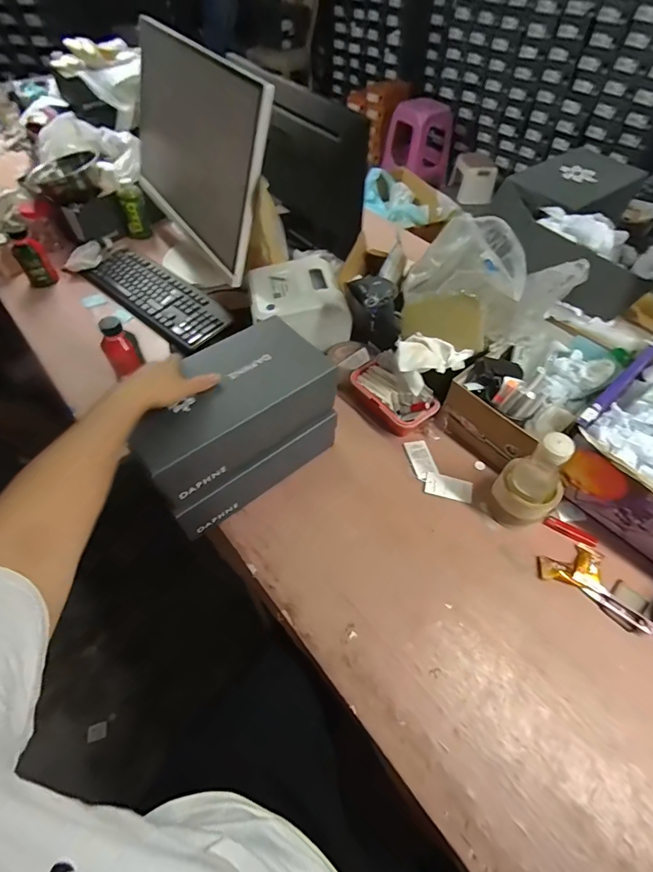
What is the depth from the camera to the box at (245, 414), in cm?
61.4
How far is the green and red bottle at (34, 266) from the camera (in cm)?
99.1
